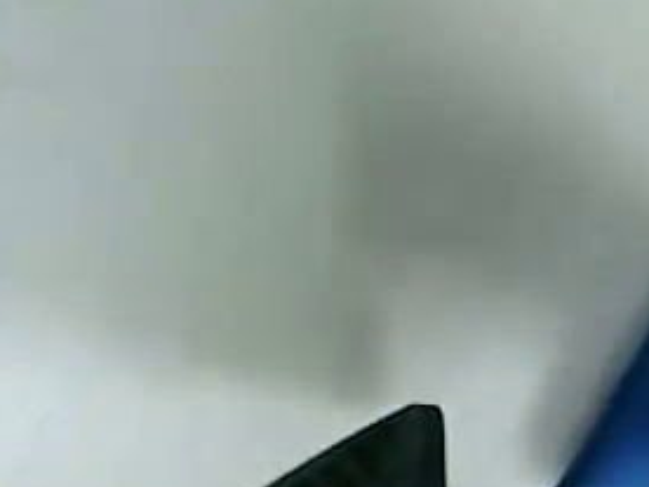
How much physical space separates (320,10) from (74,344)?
0.048 m

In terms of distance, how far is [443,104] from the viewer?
11.2 cm

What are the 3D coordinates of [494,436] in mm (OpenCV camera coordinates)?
(20, 23, 125)

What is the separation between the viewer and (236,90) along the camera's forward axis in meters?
0.114

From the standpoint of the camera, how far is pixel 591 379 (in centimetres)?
12.1

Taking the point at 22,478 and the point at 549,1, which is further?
the point at 22,478

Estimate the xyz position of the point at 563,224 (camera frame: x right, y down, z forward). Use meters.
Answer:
(0.026, -0.002, 0.116)

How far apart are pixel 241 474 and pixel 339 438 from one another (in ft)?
0.040

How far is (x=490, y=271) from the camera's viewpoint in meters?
0.118

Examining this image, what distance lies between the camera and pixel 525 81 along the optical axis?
11.0 cm

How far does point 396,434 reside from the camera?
0.122 m

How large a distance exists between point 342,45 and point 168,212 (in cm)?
2.7

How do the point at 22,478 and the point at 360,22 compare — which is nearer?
the point at 360,22

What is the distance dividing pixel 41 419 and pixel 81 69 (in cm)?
4.2

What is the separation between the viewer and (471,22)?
109 millimetres

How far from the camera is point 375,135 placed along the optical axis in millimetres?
114

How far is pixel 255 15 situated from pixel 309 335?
36mm

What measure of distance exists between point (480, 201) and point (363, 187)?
1.3cm

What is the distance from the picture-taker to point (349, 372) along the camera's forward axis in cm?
12.4

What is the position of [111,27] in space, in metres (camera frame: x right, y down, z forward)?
(-0.021, -0.022, 0.115)
